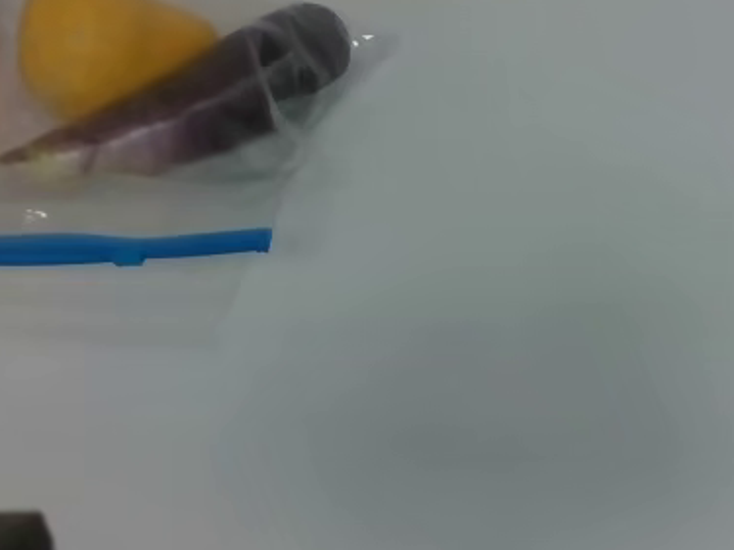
Could you estimate how far the bag @ (x=91, y=110) is from the camera? Give it in cm. Round it. Write "missing" for anything that's not in the picture.
54
